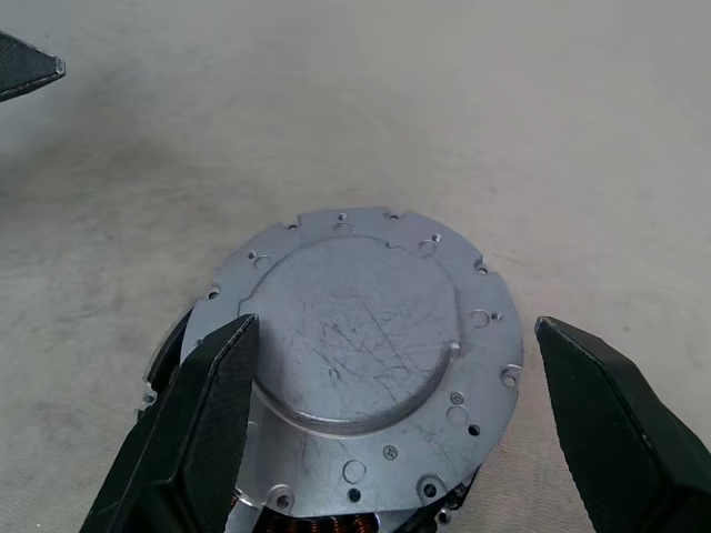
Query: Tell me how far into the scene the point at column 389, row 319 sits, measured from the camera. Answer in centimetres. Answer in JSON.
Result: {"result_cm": 9.9}
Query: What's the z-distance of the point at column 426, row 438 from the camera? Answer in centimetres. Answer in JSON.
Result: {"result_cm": 9.1}
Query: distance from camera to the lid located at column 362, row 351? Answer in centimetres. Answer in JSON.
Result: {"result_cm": 9.5}
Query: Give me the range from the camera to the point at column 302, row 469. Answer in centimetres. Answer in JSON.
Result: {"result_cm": 8.6}
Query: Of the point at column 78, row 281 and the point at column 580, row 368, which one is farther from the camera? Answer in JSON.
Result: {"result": "point at column 78, row 281"}
